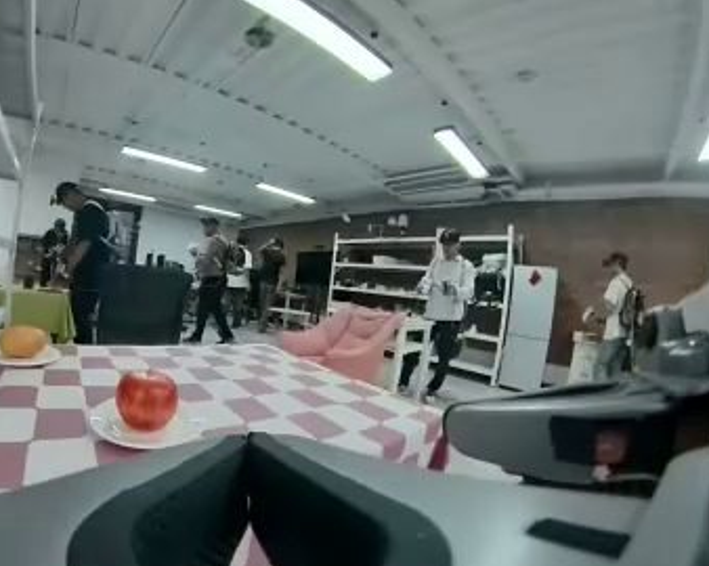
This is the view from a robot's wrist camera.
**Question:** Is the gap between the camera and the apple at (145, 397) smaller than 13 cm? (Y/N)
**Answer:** N

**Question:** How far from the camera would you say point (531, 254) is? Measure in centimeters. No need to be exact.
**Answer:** 462

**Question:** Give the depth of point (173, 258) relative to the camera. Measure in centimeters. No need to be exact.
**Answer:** 482

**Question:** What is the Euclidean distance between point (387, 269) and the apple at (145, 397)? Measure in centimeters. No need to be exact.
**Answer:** 523

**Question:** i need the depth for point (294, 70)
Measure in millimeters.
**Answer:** 2568

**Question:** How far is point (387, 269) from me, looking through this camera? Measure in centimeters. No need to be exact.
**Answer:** 546

